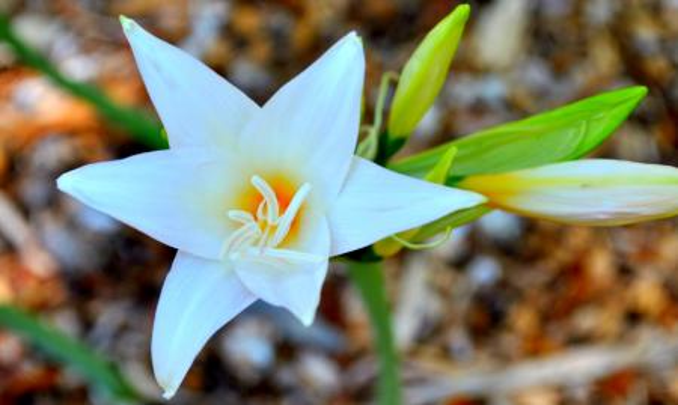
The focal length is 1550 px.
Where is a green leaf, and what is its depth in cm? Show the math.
Location: (534, 137)
Edges: (389, 167), (645, 92)
Size in the image = sqrt((645 - 389)^2 + (167 - 92)^2) = 267 px
Actual size: about 6.4 cm
Depth = focal length * actual size / size in the image = 1550 * 6.4 / 267 = 37.2 cm
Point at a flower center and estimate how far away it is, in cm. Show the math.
Location: (267, 226)
Edges: (246, 258), (305, 182)
Size in the image = sqrt((305 - 246)^2 + (258 - 182)^2) = 96 px
Actual size: about 2.2 cm
Depth = focal length * actual size / size in the image = 1550 * 2.2 / 96 = 35.5 cm
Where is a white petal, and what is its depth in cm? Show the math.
Location: (160, 196)
Edges: (62, 175), (225, 213)
Size in the image = sqrt((225 - 62)^2 + (213 - 175)^2) = 167 px
Actual size: about 3.8 cm
Depth = focal length * actual size / size in the image = 1550 * 3.8 / 167 = 35.3 cm
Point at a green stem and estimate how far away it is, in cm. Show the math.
Location: (380, 328)
Edges: (366, 264), (395, 404)
Size in the image = sqrt((395 - 366)^2 + (404 - 264)^2) = 143 px
Actual size: about 3.9 cm
Depth = focal length * actual size / size in the image = 1550 * 3.9 / 143 = 42.3 cm
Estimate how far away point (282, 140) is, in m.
0.355
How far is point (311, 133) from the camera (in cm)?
35.1
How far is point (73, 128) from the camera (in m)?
0.610
